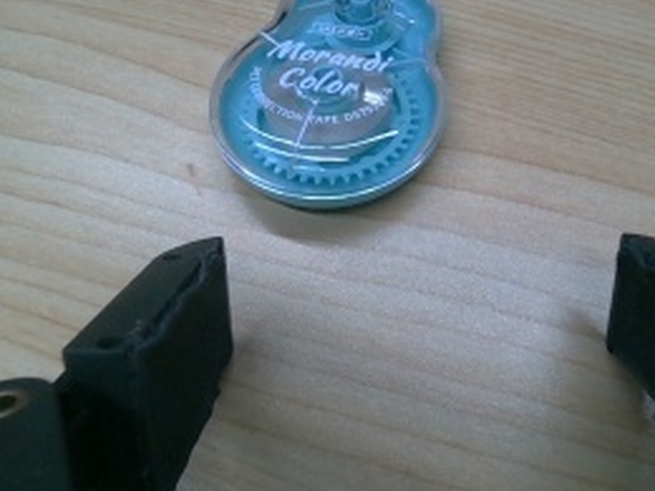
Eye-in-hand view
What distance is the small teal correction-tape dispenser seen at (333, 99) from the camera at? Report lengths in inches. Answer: 4.6 in
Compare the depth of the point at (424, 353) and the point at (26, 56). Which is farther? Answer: the point at (26, 56)
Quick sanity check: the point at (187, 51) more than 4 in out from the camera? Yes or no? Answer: yes
